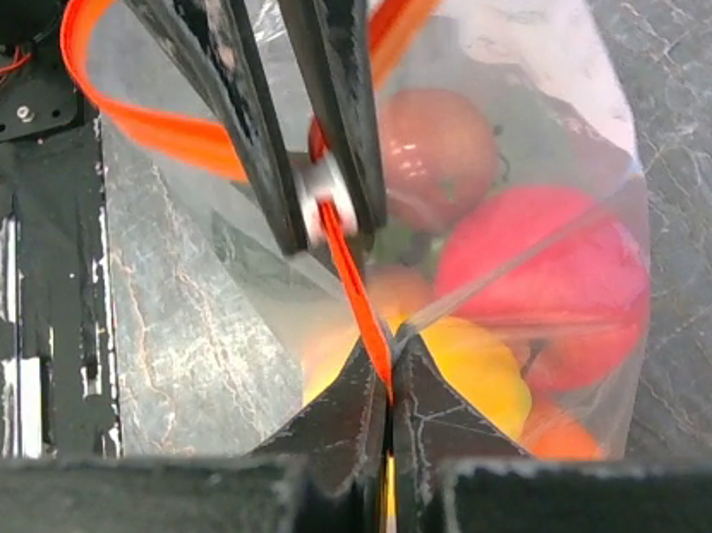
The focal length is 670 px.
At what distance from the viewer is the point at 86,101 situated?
0.478 meters

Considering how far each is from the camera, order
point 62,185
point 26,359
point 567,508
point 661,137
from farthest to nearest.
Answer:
point 62,185, point 26,359, point 661,137, point 567,508

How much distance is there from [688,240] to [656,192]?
0.034 metres

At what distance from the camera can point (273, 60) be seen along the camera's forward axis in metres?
0.454

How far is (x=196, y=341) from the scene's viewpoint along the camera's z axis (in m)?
0.406

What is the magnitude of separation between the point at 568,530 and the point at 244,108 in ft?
0.280

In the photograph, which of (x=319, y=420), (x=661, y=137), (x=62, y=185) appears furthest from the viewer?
(x=62, y=185)

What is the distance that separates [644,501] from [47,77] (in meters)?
0.523

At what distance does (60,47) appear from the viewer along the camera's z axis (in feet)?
1.579

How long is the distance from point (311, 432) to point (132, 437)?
339 millimetres

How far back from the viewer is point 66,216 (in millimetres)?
449

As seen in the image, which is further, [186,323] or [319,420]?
[186,323]

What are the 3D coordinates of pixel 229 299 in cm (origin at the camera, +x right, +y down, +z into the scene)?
(-7.6, 2.0, 41.1)

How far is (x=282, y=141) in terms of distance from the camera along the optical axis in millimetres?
110

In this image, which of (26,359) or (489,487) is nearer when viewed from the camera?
(489,487)

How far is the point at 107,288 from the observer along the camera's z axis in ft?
1.405

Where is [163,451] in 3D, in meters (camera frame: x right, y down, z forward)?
(-0.109, 0.105, 0.388)

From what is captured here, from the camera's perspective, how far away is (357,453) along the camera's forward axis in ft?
0.261

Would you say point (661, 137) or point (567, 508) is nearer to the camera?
point (567, 508)

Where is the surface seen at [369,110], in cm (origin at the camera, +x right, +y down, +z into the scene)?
(0.2, -2.6, 11.0)

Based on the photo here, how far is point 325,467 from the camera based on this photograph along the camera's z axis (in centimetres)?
7.5

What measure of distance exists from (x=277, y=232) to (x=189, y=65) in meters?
0.034

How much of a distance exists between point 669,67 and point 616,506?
43.8 centimetres
